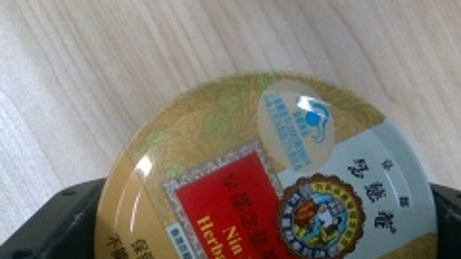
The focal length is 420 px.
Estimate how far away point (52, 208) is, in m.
0.08
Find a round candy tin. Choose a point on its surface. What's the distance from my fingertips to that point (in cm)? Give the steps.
Where the fingertips would meet: pixel (249, 211), depth ≈ 11.2 cm
Round candy tin: pixel (266, 238), depth ≈ 7.9 cm
Forward = object depth − fingertip depth = 7.9 − 11.2 = -3.3 cm
Right of the fingertips ≈ 0.0 cm
Down from the fingertips ≈ 0.3 cm
Straight-line distance = √(forward² + right² + down²) = √((-3.3)² + 0.0² + 0.3²) = 3.3 cm
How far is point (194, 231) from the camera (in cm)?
7.8
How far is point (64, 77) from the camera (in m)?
0.17
